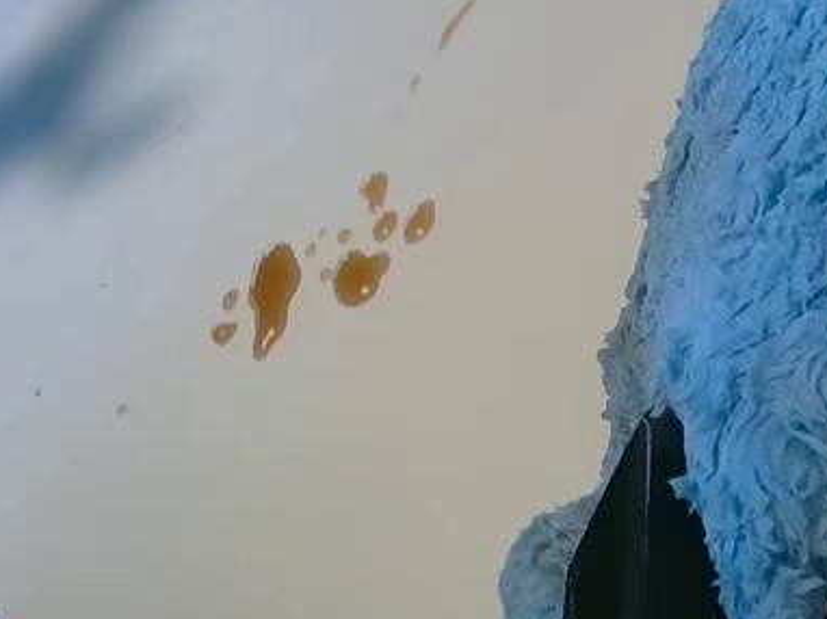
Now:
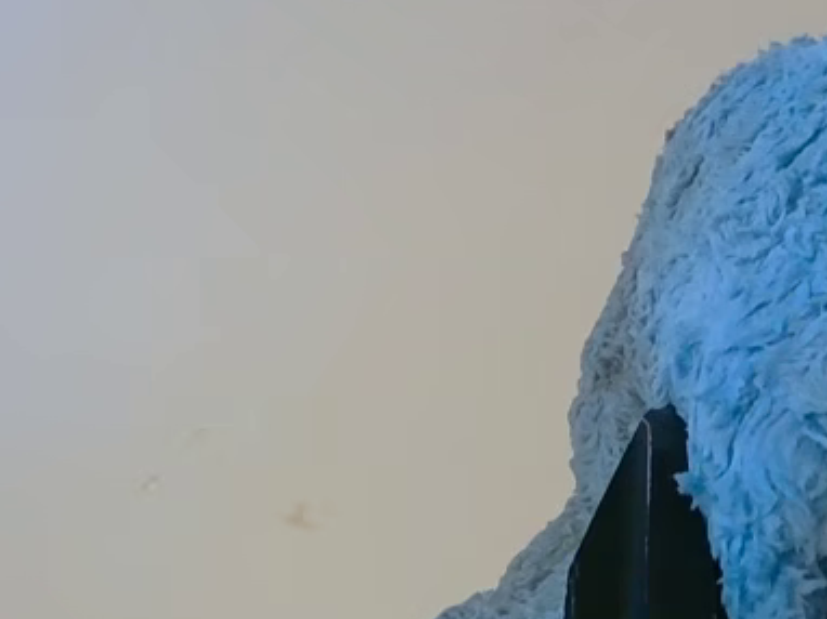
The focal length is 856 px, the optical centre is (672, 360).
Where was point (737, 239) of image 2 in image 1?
moved
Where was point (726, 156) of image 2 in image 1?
moved
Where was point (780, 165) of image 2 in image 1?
moved
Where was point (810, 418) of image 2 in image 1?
moved
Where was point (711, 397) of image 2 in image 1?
moved
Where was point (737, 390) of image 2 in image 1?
moved
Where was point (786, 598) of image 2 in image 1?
moved
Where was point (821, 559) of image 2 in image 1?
on the gripper
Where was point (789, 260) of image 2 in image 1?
moved
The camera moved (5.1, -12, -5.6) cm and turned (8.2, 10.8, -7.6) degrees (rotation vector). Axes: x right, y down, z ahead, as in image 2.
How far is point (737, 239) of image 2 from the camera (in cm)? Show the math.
Match in image 1: it moved, so can't triangulate
Estimated depth: about 9.4 cm
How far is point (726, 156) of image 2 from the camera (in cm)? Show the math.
Match in image 1: it moved, so can't triangulate
Estimated depth: about 10.3 cm
